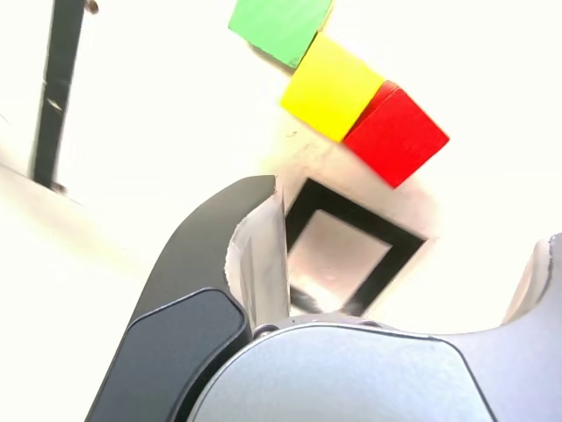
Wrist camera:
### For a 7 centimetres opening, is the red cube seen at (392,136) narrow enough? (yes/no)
yes

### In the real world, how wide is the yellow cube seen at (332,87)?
around 3.9 centimetres

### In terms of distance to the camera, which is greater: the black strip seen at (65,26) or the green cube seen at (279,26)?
the black strip

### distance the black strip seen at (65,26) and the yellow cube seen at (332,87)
around 17.5 centimetres

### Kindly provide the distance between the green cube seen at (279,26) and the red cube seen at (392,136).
around 7.9 centimetres

